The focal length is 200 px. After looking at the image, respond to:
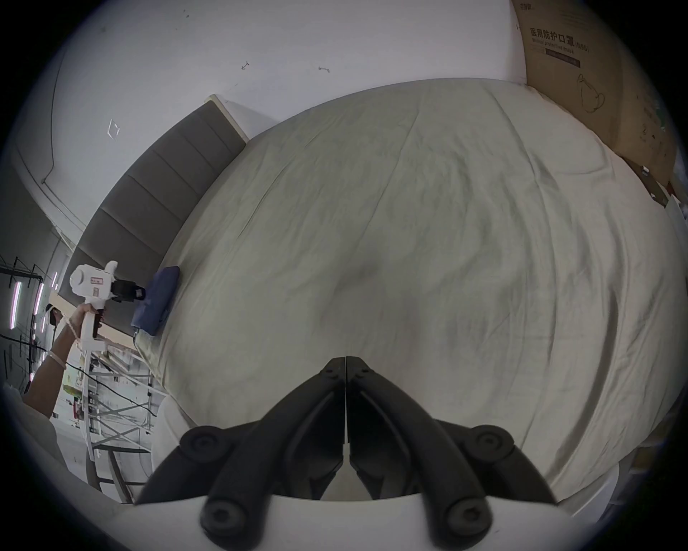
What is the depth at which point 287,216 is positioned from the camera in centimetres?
32.0

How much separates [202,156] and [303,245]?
35.10 inches

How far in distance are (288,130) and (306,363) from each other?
0.81 meters

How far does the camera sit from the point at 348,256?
0.23m

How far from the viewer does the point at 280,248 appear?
0.29 meters

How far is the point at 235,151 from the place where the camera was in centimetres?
86.0

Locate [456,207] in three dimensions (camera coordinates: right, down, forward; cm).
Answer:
(13.3, -8.1, 20.8)

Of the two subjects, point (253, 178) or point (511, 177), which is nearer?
point (511, 177)

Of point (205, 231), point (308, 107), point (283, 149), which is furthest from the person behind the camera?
point (308, 107)

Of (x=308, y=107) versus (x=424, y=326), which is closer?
(x=424, y=326)

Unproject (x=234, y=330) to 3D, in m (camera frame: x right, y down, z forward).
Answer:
(-0.150, 0.075, 0.249)

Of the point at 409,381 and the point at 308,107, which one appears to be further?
the point at 308,107

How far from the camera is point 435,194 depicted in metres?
0.23

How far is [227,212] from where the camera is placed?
1.459 ft

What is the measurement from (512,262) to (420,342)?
122 millimetres

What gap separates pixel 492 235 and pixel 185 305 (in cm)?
51.6

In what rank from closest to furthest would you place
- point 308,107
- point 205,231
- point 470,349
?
1. point 470,349
2. point 205,231
3. point 308,107

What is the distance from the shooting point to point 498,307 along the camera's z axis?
145mm

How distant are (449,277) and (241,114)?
4.191ft

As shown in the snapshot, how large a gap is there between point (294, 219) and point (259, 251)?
0.07 metres

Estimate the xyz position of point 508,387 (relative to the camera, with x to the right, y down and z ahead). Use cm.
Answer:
(13.4, 9.1, 11.2)

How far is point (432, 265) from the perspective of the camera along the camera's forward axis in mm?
189

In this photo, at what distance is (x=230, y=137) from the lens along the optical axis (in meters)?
0.82
